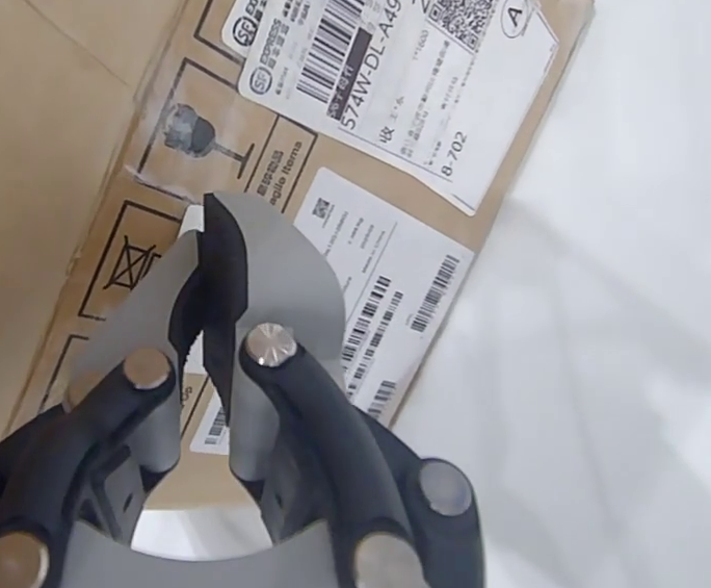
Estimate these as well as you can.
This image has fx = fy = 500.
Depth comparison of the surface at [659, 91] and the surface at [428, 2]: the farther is the surface at [659, 91].
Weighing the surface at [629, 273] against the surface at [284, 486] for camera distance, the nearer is the surface at [284, 486].
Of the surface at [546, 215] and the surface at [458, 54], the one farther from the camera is the surface at [546, 215].
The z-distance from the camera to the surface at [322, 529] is 6.7 centimeters.
